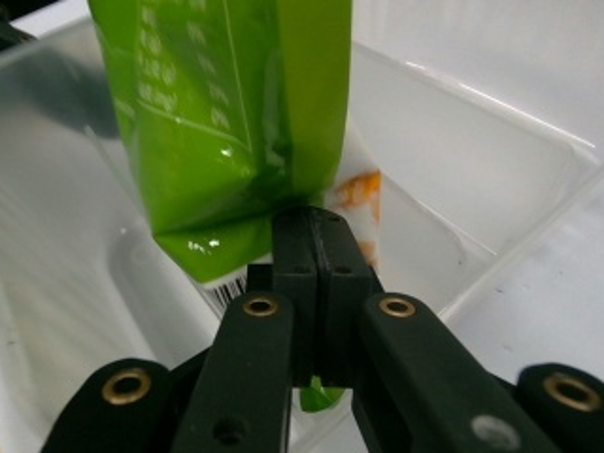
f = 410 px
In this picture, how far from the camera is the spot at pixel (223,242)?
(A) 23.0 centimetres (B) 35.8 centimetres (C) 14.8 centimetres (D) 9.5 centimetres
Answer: (D)
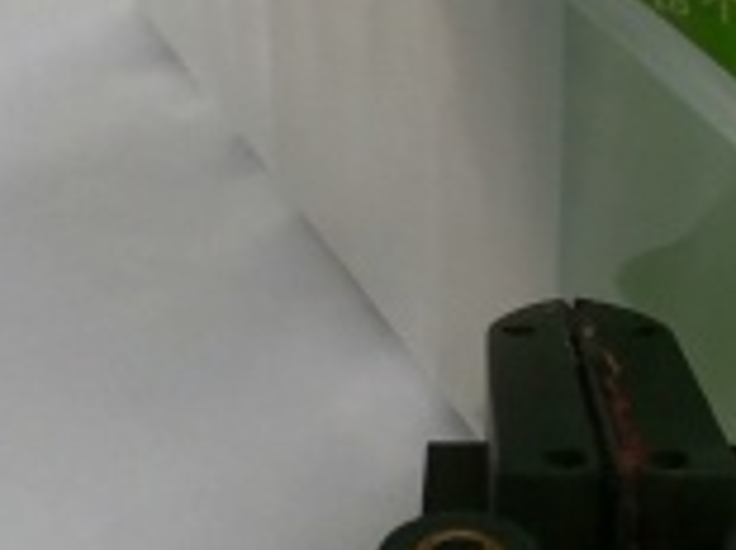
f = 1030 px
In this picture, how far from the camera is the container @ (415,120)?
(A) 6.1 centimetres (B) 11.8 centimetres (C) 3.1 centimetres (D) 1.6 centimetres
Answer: (B)
